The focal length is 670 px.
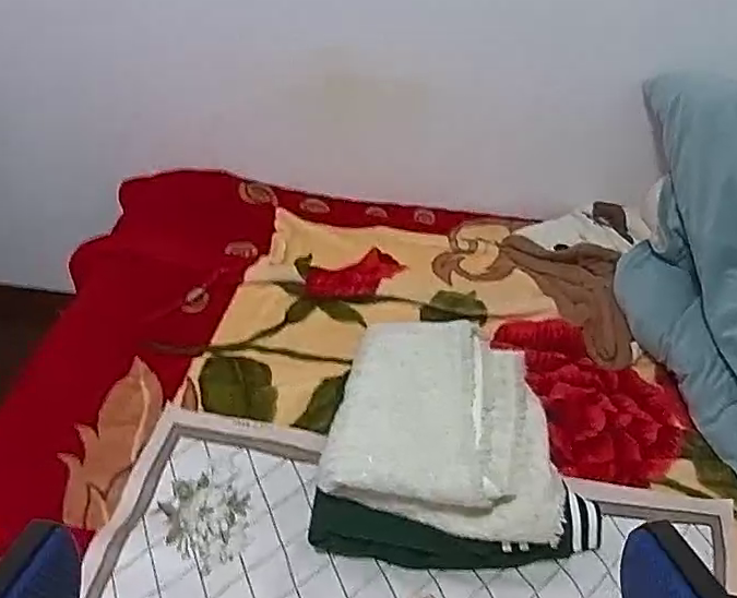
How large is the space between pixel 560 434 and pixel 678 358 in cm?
23.7

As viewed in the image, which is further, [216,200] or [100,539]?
[216,200]

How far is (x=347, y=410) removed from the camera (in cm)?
81.7

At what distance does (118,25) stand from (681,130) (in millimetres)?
1123

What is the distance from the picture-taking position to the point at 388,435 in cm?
77.1

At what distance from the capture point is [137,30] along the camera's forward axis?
1.27 m

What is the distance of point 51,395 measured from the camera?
0.95 meters

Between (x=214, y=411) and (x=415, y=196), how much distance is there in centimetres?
67.4

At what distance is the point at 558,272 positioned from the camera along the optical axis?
120.4cm

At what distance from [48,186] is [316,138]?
72.0 cm

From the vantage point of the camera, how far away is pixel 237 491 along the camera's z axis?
846 mm

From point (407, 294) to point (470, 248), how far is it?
19.6cm

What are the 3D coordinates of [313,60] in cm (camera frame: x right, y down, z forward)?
(-10.5, -47.1, 126.3)

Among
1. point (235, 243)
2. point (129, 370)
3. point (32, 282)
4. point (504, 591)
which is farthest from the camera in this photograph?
point (32, 282)

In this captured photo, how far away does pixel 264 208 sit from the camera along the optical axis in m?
1.37

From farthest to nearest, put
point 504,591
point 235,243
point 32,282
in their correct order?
point 32,282
point 235,243
point 504,591

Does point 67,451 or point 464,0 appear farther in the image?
point 464,0

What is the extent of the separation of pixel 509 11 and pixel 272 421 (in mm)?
835

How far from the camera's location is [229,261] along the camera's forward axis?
123.5 centimetres

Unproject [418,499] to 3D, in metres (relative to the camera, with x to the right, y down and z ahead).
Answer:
(0.058, 0.225, 0.732)

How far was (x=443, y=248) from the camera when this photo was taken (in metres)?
1.30

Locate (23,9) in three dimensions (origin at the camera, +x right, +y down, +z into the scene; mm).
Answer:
(-766, -662, 1263)

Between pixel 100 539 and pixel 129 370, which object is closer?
pixel 100 539
